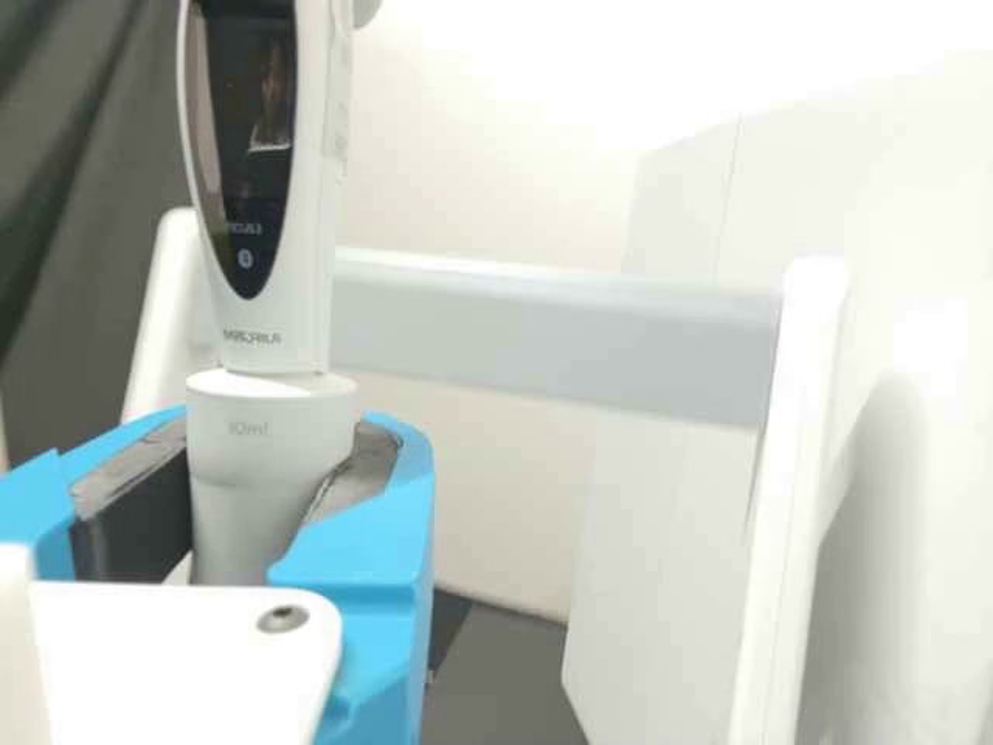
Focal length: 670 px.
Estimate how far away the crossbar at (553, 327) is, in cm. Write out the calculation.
Real size ~ 5.0 cm
Opposite edges: (546, 398), (560, 273)
Size in pixels = sqrt((560 - 546)**2 + (398 - 273)**2) = 126 px
Depth = focal length * real size / size in pixels = 670 * 5.0 / 126 = 26.6 cm
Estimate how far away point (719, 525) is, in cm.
35.7
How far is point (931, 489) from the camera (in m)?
0.241
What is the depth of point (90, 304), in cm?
100.5
